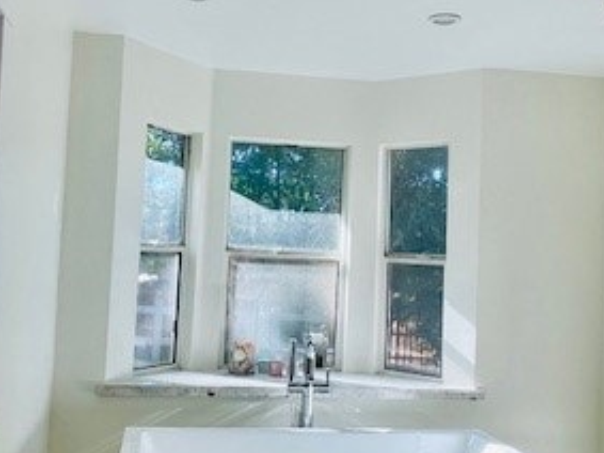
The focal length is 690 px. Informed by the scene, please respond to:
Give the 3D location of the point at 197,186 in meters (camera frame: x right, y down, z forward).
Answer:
(-0.60, -0.23, 3.91)

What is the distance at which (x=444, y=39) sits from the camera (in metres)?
3.32

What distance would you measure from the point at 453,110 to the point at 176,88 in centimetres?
153

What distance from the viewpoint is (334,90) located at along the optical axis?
4.09m

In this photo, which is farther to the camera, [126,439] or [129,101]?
[129,101]

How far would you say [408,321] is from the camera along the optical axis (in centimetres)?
403

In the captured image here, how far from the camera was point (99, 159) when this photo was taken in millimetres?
3396

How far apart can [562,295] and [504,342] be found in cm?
41

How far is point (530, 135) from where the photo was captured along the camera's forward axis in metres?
3.81

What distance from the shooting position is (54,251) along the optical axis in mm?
3171

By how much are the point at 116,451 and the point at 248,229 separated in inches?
54.7

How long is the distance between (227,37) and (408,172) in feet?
4.50

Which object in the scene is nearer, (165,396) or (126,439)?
(126,439)

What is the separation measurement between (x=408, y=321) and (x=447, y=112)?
47.5 inches

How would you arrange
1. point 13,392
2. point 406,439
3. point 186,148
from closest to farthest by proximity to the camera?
point 13,392 < point 406,439 < point 186,148

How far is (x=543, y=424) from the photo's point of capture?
3.75 metres

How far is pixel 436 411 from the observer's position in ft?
12.1

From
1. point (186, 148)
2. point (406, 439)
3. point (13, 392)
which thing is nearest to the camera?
point (13, 392)

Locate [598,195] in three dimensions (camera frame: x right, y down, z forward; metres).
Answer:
(1.62, -0.17, 3.88)

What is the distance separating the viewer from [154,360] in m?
3.78

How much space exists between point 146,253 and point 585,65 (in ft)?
8.26

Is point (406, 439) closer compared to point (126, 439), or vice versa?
point (126, 439)

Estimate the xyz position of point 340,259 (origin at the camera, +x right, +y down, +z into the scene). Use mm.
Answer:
(220, 192, 4109)
